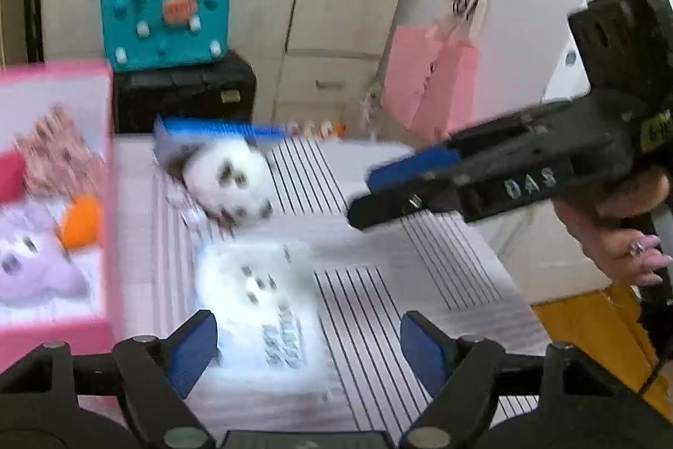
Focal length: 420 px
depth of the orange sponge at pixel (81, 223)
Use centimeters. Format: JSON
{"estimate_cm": 30.6}
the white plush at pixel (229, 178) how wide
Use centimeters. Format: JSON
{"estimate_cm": 7.6}
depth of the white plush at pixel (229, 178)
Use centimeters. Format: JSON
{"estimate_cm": 34.0}
